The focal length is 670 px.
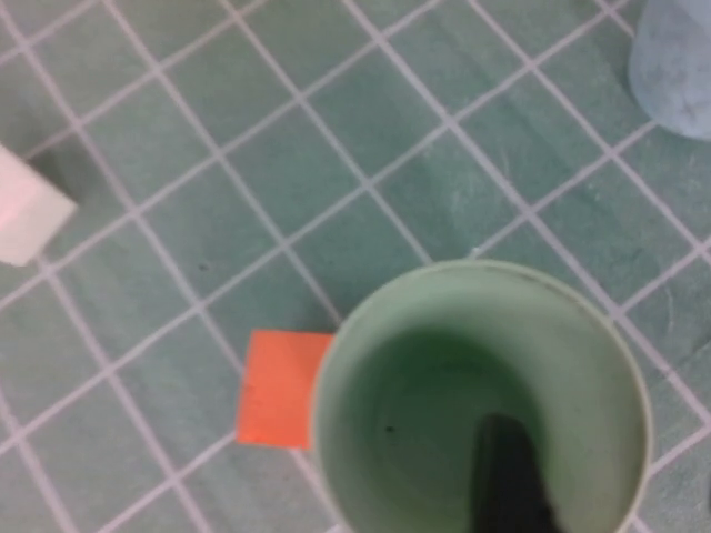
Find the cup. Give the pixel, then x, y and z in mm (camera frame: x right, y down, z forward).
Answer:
(479,395), at (48, 44, 244)

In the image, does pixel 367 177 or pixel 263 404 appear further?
pixel 367 177

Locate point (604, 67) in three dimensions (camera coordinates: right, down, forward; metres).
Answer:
(0.106, -0.086, 0.278)

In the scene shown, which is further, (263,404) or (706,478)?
(706,478)

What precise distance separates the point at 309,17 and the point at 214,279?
0.401 feet

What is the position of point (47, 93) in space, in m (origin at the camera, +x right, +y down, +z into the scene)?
(-0.128, -0.078, 0.291)

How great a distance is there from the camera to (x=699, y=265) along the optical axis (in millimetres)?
255

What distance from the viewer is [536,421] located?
21.9 centimetres

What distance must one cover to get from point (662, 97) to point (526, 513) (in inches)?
8.52

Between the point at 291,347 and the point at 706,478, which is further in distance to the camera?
the point at 706,478

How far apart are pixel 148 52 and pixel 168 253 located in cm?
9.2

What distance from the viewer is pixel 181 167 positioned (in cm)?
27.8

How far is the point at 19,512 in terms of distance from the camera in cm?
24.6

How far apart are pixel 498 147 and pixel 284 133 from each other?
87 mm

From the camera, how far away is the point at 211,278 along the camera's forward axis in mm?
265

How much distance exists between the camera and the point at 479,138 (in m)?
0.273

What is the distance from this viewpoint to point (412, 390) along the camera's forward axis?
0.244 meters

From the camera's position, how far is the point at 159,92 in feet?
0.943
